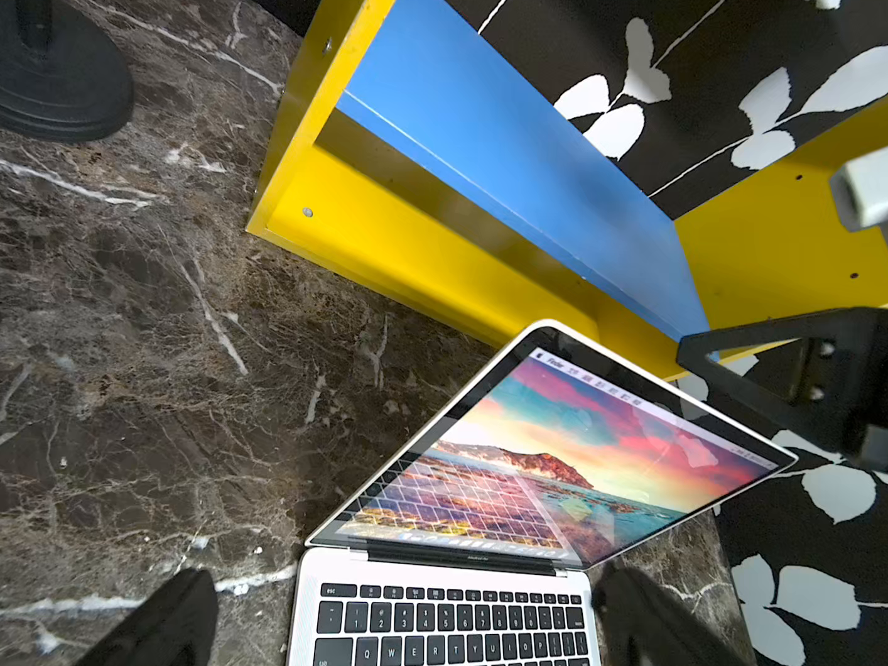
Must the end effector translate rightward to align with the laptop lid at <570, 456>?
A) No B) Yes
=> B) Yes
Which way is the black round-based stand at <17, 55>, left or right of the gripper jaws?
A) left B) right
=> A) left
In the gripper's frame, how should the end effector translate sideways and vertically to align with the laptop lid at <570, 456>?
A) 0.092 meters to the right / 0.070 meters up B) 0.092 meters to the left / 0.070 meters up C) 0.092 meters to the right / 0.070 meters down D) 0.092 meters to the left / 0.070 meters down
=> C) 0.092 meters to the right / 0.070 meters down
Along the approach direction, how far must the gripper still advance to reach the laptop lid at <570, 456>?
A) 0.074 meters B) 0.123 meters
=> B) 0.123 meters
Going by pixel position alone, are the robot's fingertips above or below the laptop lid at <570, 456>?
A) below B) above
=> A) below
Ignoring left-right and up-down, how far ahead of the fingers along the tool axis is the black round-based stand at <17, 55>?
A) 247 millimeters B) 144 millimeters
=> A) 247 millimeters
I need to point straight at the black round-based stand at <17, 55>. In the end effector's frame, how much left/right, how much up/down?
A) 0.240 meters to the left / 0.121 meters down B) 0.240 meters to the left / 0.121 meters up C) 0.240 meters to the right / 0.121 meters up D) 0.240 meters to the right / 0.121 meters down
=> B) 0.240 meters to the left / 0.121 meters up
